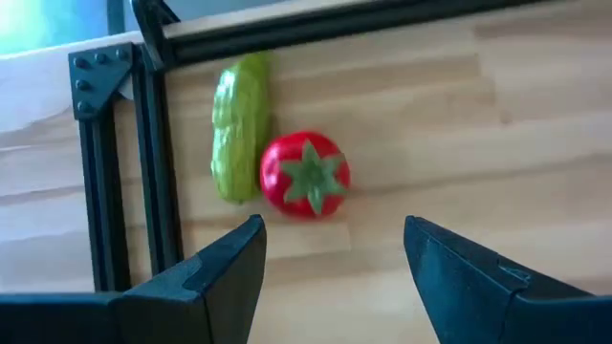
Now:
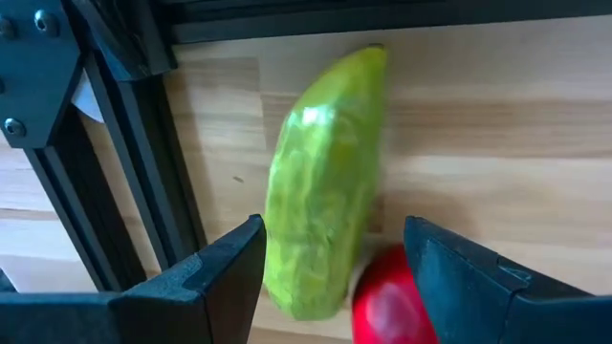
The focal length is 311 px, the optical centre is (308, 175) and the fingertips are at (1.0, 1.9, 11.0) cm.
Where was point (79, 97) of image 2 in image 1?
[124, 89]
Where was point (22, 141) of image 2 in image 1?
[83, 114]
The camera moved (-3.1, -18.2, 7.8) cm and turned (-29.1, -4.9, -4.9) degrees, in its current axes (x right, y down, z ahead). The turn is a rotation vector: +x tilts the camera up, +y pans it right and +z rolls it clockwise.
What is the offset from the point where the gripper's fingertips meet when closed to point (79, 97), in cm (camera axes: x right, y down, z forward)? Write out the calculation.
Same point in image 1: (124, 89)
Lens distortion: small
Corrected for the turn = (124, 89) rotated by (29.1, 4.9, 4.9) degrees = (119, -141)
Shift in y = -141 - 97 = -238 px
Pixels from centre = -141 - 175 = -316 px
Depth = (focal length × move down - pixels from centre × move ahead) / shift = (311 × (-18.2) - (-316) × 7.8) / (-238) = (-5660.2 - (-2464.8)) / (-238) = -3195.4 / (-238) = 13.4 cm
Right of the camera = (x - centre x) × depth / focal length = (79 - 308) × 13.4 / 311 = -9.9 cm
Down from the camera = (y - centre y) × depth / focal length = (97 - 175) × 13.4 / 311 = -3.4 cm
Offset = (right, down, depth) - fingertips = (-9.9, -3.4, 13.4) - (1.0, 1.9, 11.0) = (-10.9, -5.3, 2.4) cm
Between the fingers? no
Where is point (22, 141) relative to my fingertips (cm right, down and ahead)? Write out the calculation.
Same point in image 1: (83, 114)
Lens distortion: small
Corrected for the turn = (83, 114) rotated by (29.1, 4.9, 4.9) degrees = (79, -101)
Shift in y = -101 - 141 = -242 px
Pixels from centre = -101 - 175 = -276 px
Depth = (focal length × move down - pixels from centre × move ahead) / shift = (311 × (-18.2) - (-276) × 7.8) / (-242) = (-5660.2 - (-2152.8)) / (-242) = -3507.4 / (-242) = 14.5 cm
Right of the camera ≈ -13.5 cm
Down from the camera ≈ -1.6 cm
Offset = (right, down, depth) - fingertips = (-13.5, -1.6, 14.5) - (1.0, 1.9, 11.0) = (-14.5, -3.5, 3.5) cm
Between the fingers? no
